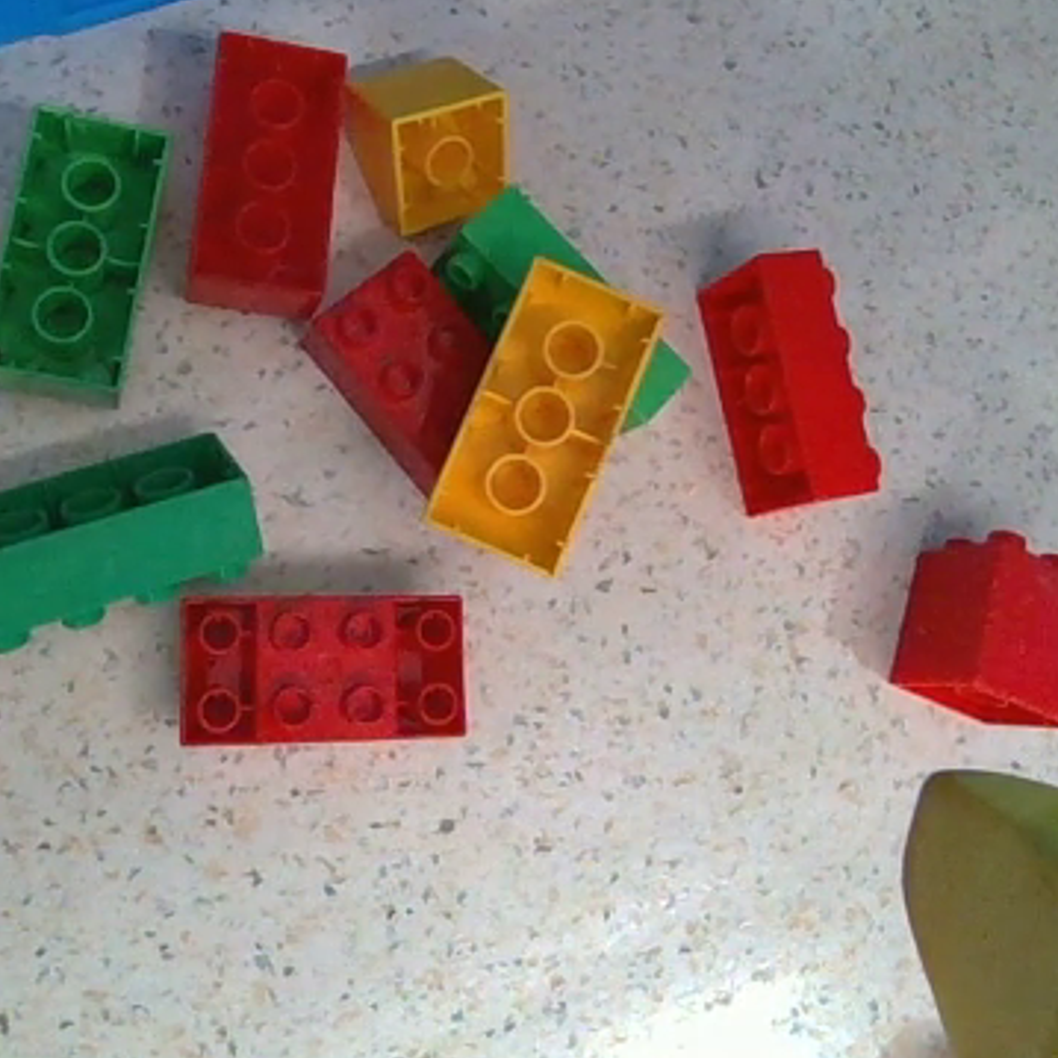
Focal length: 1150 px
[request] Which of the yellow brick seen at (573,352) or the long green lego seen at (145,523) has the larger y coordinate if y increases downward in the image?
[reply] the long green lego
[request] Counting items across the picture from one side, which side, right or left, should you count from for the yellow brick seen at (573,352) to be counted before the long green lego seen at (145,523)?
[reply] right
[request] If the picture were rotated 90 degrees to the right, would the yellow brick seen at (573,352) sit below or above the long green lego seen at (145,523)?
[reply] below
